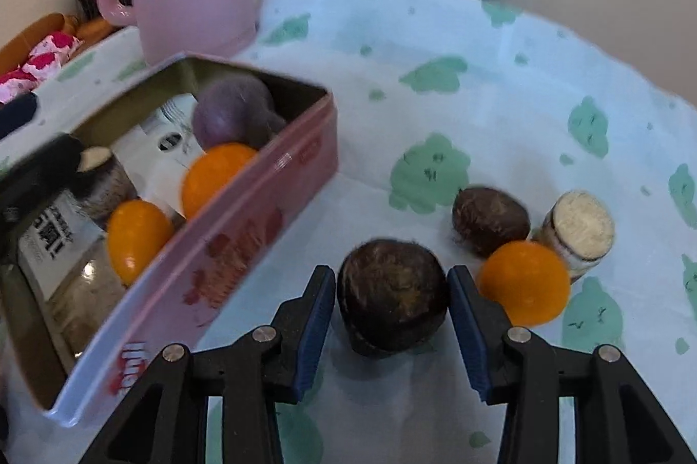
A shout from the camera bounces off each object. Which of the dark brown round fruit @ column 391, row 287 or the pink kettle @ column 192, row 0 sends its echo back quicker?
The dark brown round fruit.

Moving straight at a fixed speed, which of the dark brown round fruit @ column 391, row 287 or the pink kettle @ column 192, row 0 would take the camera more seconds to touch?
The pink kettle.

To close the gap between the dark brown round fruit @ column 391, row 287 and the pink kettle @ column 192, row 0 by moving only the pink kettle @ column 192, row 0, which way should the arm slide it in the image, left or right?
Right.

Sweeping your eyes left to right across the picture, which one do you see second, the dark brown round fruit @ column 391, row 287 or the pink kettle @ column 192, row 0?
The dark brown round fruit.

